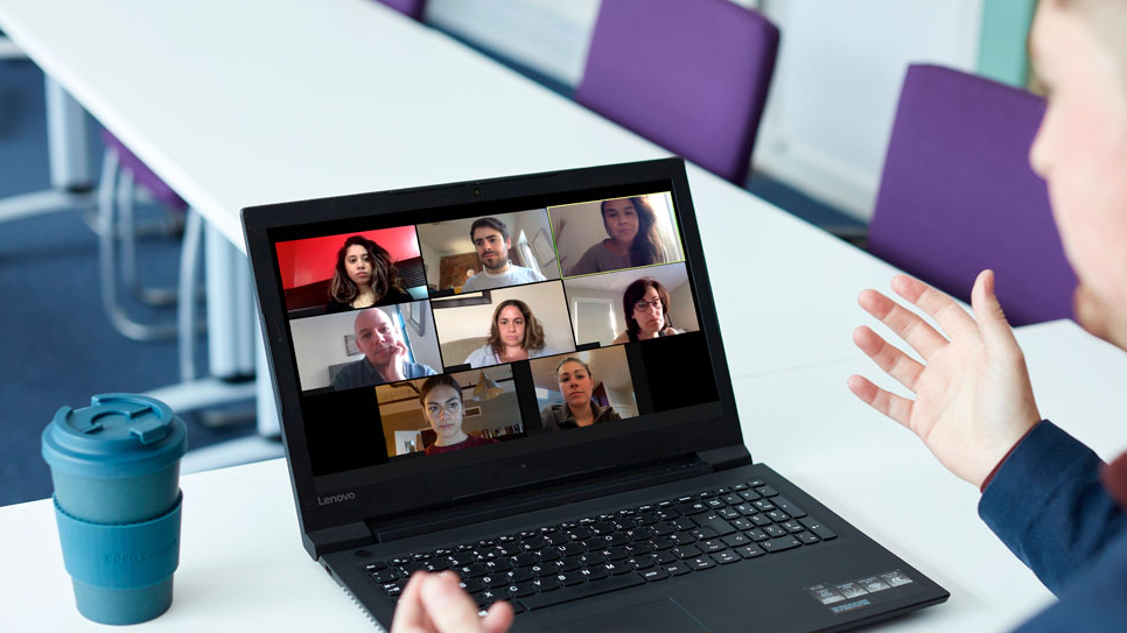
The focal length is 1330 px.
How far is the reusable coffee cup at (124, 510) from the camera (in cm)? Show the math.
Edges: (113, 393), (113, 625)
Actual span ~ 17.3 cm
Span in the image = 625 - 393 = 232 px
Distance = focal length * actual span / span in the image = 1330 * 17.3 / 232 = 99.2 cm
